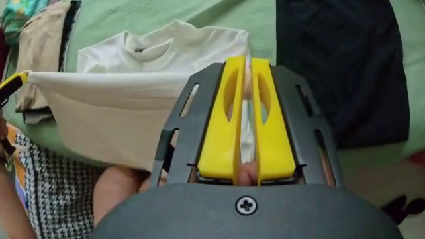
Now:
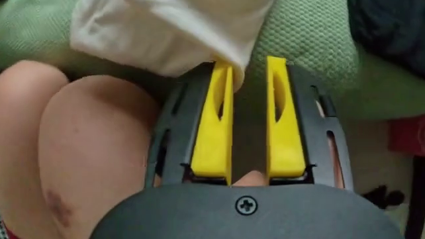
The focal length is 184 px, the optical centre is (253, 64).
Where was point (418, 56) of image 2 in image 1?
[357, 132]
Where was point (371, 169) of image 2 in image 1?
[388, 181]
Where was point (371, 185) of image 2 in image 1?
[390, 196]
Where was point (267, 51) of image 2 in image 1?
hidden
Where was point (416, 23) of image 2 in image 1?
[363, 92]
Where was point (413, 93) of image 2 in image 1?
[362, 157]
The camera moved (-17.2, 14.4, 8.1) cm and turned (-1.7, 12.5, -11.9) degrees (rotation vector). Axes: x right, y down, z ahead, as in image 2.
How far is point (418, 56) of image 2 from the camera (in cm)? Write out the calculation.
Match in image 1: (357, 132)
Lens distortion: too large to triangulate
Depth ≈ 22.1 cm
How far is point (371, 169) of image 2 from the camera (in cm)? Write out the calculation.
Match in image 1: (388, 181)
Lens distortion: too large to triangulate
Depth ≈ 63.2 cm
